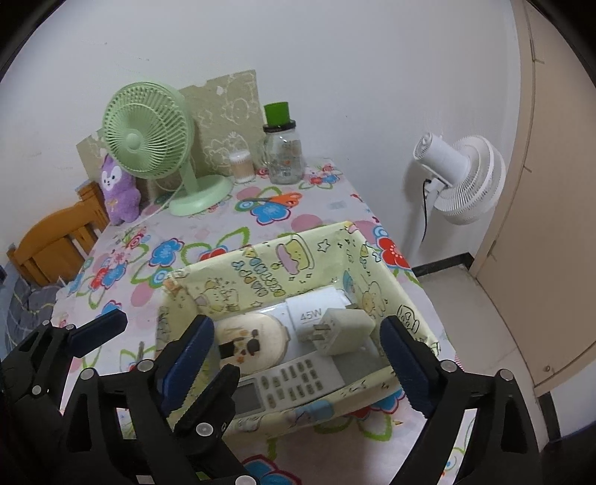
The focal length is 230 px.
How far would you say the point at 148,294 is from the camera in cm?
31.6

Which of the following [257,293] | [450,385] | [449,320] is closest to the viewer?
[450,385]

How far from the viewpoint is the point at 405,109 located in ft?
1.730

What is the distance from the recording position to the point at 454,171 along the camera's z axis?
48.1 cm

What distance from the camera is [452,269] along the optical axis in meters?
1.141

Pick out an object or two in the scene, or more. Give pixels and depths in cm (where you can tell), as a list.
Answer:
- green desk fan (149, 131): 29.8 cm
- wooden chair (52, 246)
- white remote control (294, 381): 18.3 cm
- yellow cartoon-print storage box (261, 265): 22.3 cm
- purple plush toy (119, 190): 46.2 cm
- round cream compact (253, 341): 22.7 cm

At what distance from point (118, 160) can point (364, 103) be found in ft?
2.067

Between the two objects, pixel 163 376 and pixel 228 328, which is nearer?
pixel 163 376

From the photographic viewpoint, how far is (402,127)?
0.569 meters

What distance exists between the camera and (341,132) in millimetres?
570

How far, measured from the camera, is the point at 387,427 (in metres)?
0.159

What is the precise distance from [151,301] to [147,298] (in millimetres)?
14

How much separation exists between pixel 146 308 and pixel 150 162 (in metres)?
0.269

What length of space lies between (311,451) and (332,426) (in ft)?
0.104

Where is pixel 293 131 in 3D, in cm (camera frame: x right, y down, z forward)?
(-0.5, -26.3, 43.5)

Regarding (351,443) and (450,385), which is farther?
(351,443)

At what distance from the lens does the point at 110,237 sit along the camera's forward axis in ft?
1.566

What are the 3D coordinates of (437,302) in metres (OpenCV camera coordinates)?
(0.737, 0.239, 1.015)
